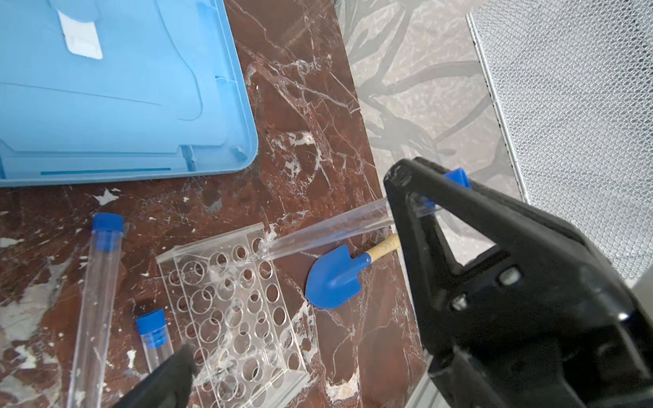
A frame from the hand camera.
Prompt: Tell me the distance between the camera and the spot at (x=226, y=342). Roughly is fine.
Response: 21 cm

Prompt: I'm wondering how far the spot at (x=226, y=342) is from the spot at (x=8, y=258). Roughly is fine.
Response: 14 cm

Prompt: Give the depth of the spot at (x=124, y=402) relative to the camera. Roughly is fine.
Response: 7 cm

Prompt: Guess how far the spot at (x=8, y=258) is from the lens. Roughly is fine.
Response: 14 cm

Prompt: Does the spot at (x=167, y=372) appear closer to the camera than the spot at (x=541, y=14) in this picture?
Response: Yes

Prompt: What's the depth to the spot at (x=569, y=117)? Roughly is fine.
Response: 40 cm

